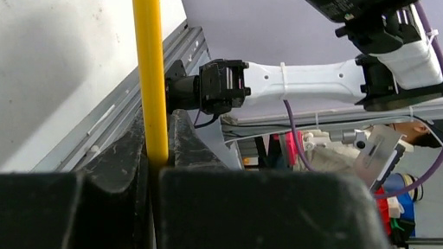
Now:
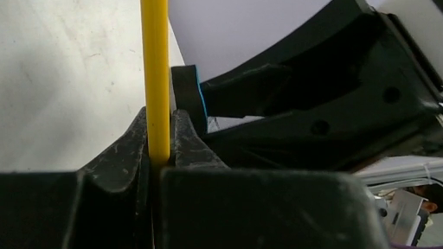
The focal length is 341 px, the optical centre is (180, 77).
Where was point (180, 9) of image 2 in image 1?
out of view
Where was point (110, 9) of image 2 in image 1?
out of view
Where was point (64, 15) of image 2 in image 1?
out of view
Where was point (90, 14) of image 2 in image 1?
out of view
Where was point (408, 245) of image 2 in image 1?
[381, 175]
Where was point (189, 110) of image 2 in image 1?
moved
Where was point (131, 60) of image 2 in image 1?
out of view
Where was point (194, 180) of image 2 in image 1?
on the gripper
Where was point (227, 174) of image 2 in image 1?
on the gripper
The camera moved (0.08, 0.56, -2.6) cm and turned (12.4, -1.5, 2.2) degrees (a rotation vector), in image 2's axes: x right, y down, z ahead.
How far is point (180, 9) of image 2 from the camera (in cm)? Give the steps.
Same point in image 1: out of view, so can't triangulate
Depth by eye ≈ 84.6 cm
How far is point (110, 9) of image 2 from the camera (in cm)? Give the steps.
Same point in image 1: out of view, so can't triangulate
Depth by eye ≈ 57.6 cm
